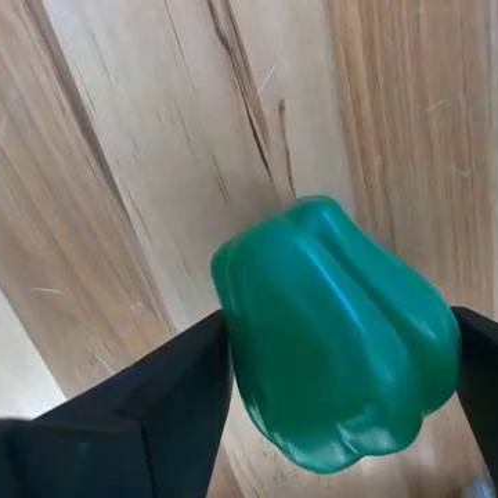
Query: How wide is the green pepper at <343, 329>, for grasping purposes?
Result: 4.4 centimeters.
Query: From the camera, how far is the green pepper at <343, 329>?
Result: 8.3 centimeters.
